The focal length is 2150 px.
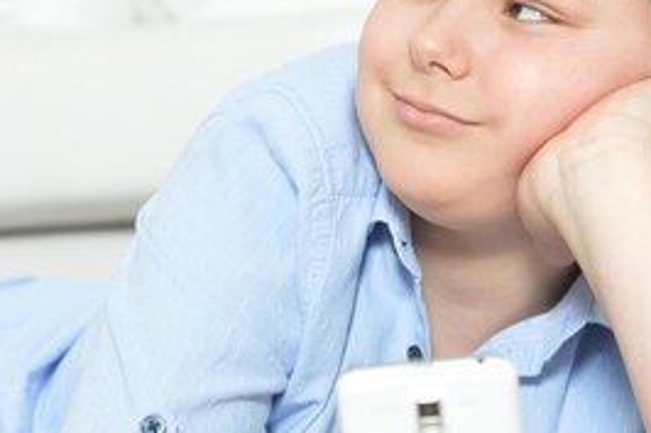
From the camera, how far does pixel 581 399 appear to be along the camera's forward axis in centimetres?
100

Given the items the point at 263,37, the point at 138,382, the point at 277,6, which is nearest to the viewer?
the point at 138,382

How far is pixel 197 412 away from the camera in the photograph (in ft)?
2.93

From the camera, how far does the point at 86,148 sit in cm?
156

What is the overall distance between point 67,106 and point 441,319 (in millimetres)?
624

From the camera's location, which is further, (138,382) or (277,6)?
(277,6)

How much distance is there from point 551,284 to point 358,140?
12 cm

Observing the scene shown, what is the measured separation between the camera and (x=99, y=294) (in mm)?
1199

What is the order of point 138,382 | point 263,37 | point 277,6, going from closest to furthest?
point 138,382 < point 263,37 < point 277,6

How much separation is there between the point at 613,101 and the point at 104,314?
0.24 m

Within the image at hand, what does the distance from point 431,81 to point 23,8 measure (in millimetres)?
1029

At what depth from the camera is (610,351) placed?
1.01 meters

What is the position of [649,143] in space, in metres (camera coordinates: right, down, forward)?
(0.14, -0.03, 0.92)

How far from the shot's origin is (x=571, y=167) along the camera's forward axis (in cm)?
90

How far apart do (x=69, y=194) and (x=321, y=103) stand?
0.62 metres

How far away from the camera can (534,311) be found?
1.02m

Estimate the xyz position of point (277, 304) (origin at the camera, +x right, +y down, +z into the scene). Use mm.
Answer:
(-21, 38, 939)

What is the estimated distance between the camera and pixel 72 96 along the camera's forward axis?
1577 millimetres

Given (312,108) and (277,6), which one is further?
(277,6)

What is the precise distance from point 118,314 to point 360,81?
15 centimetres

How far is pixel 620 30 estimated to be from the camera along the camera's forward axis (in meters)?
0.94

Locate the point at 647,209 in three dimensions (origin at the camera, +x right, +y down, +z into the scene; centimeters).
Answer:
(13, 0, 89)

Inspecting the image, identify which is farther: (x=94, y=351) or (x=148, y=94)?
(x=148, y=94)
